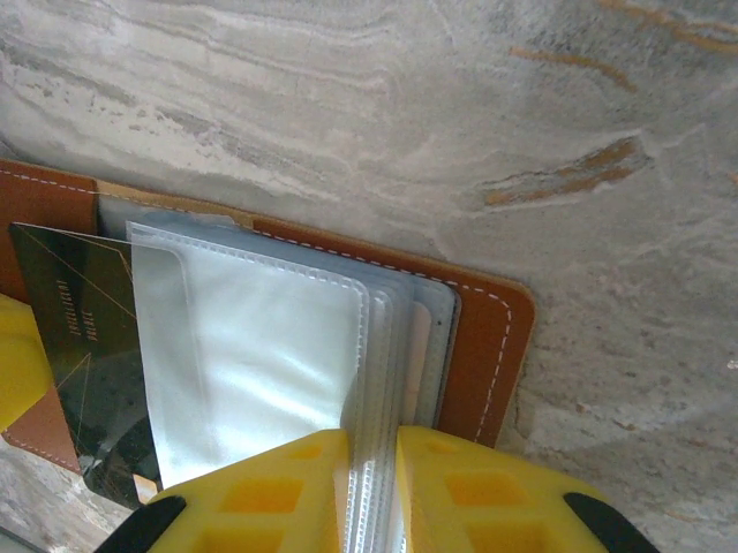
<question>Report the depth value at the spot at (0, 272). Report lengths in centimeters.</question>
<answer>I'd say 13.1 cm.</answer>
<question>Please report the distance between the lens and the spot at (624, 328). Report lengths in centimeters.</question>
<answer>I'd say 7.4 cm.</answer>
<question>Find the distance between the spot at (700, 292) and the camera. Report lengths in centimeters.</question>
<answer>6.8 cm.</answer>
